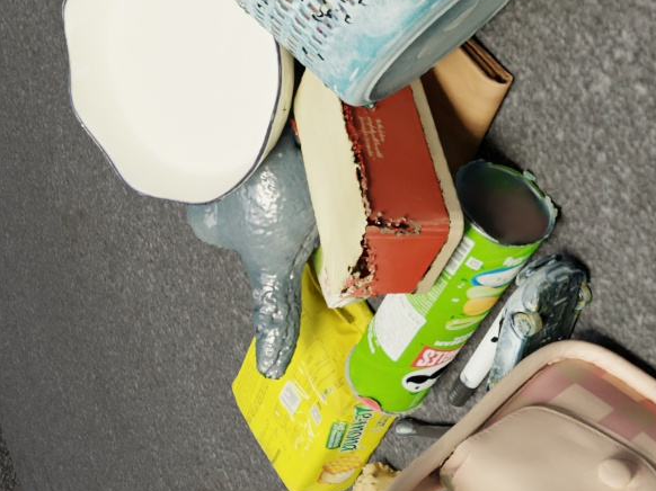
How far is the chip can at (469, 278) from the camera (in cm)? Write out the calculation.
Edge pixels: (526, 172), (382, 411)
Physical span across the line of sight ≈ 19.7 cm
Span in the image = √((526 − 382)² + (411 − 172)²) = 279 px
Focal length ≈ 1030 px
Distance = focal length × physical span / span in the image = 1030 × 19.7 / 279 = 72.7 cm
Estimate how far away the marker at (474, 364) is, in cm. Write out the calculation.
Edge pixels: (505, 311), (447, 399)
Physical span across the line of sight ≈ 7.6 cm
Span in the image = √((505 − 447)² + (399 − 311)²) = 105 px
Distance = focal length × physical span / span in the image = 1030 × 7.6 / 105 = 74.6 cm
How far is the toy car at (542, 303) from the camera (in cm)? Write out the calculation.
Edge pixels: (557, 254), (491, 387)
Physical span across the line of sight ≈ 9.7 cm
Span in the image = √((557 − 491)² + (387 − 254)²) = 148 px
Distance = focal length × physical span / span in the image = 1030 × 9.7 / 148 = 67.5 cm
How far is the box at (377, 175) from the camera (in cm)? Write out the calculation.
Edge pixels: (307, 70), (343, 305)
Physical span across the line of sight ≈ 15.4 cm
Span in the image = √((343 − 307)² + (305 − 70)²) = 238 px
Distance = focal length × physical span / span in the image = 1030 × 15.4 / 238 = 66.6 cm
